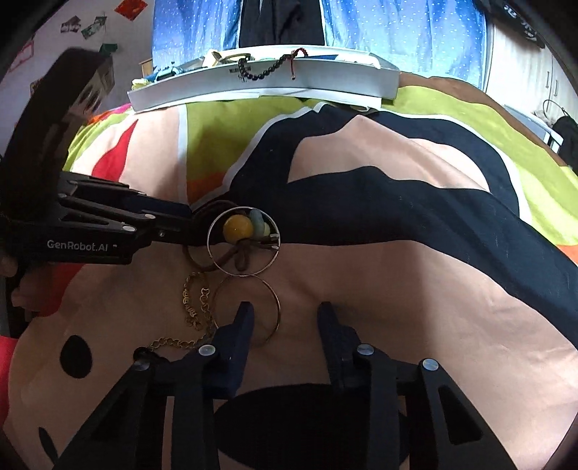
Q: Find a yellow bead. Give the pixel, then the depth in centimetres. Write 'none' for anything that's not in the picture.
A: (238, 225), 12.5 centimeters
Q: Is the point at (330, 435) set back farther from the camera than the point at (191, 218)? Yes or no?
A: No.
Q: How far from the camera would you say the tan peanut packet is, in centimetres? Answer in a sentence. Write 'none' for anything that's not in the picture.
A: none
